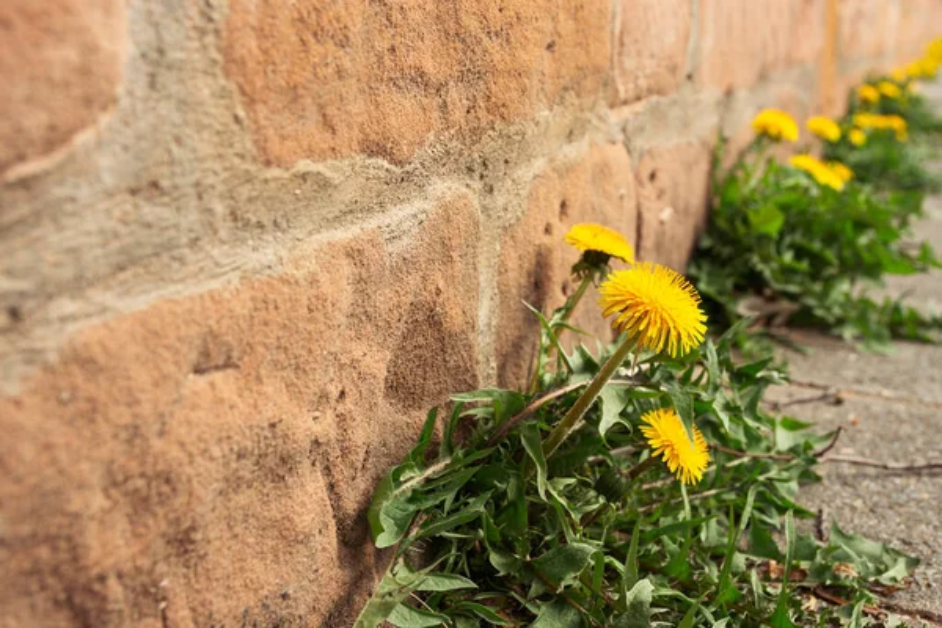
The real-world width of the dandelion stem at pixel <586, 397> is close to 0.5 cm.
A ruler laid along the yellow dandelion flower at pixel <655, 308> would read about 3.8 cm.
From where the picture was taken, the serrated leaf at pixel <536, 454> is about 50.8 cm away.
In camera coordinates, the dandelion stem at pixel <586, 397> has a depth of 50.8 cm.
